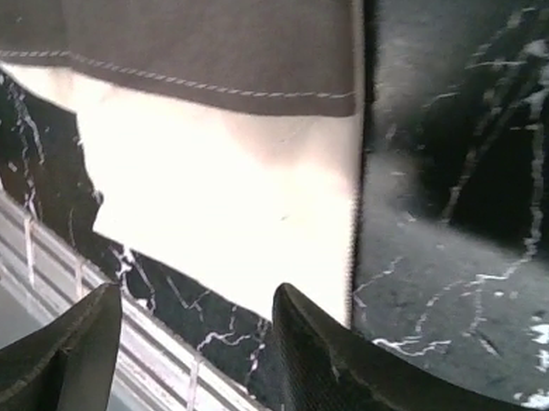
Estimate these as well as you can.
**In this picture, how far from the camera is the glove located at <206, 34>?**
6.8 in

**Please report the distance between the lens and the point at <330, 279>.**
7.6 in

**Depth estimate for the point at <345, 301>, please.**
7.6 in

